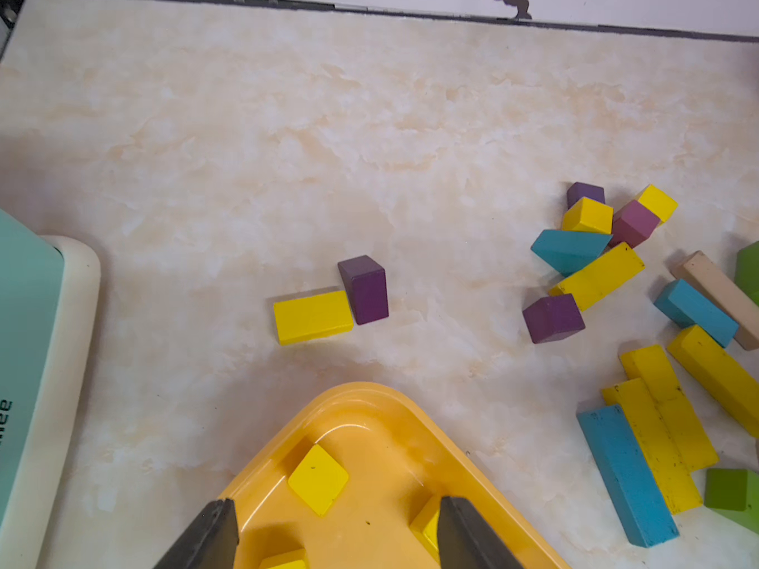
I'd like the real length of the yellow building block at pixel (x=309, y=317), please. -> 6.0 cm
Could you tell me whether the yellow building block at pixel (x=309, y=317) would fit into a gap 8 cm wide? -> Yes
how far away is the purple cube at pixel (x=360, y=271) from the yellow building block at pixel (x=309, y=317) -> 5.4 cm
